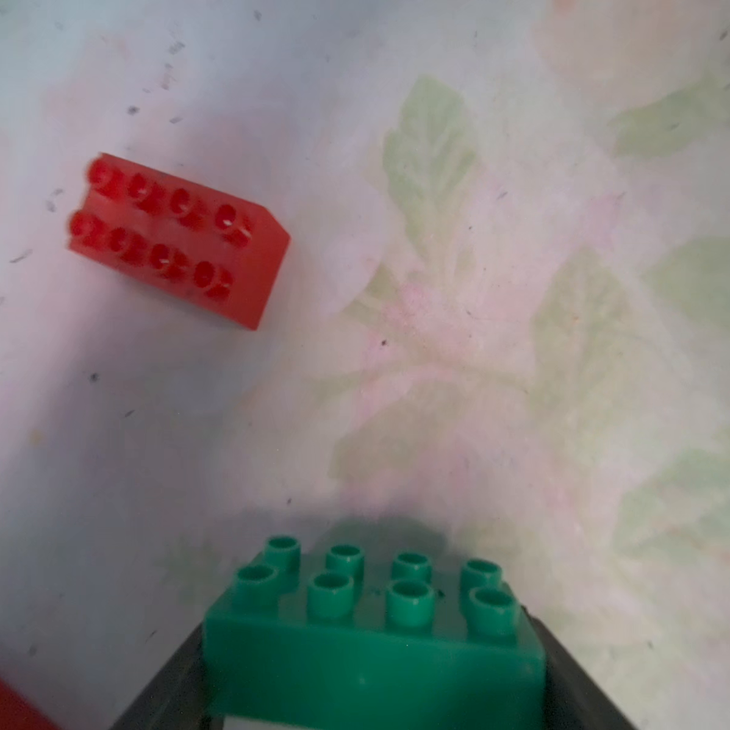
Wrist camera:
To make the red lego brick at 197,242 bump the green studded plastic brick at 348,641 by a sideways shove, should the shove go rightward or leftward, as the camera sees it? rightward
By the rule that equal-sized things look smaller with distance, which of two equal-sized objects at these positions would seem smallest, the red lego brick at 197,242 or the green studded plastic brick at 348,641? the red lego brick
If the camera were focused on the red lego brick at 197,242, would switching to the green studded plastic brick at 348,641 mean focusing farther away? no
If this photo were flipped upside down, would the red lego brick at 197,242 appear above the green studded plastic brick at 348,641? no
